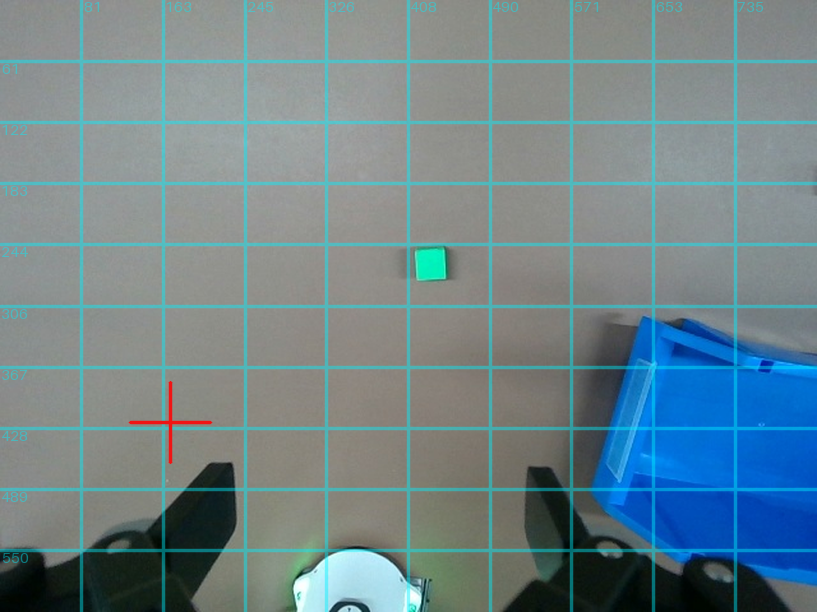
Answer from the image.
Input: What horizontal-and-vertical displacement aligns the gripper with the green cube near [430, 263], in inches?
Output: 1.2 in right / 3.2 in up
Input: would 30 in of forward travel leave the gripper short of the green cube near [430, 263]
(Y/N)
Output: N
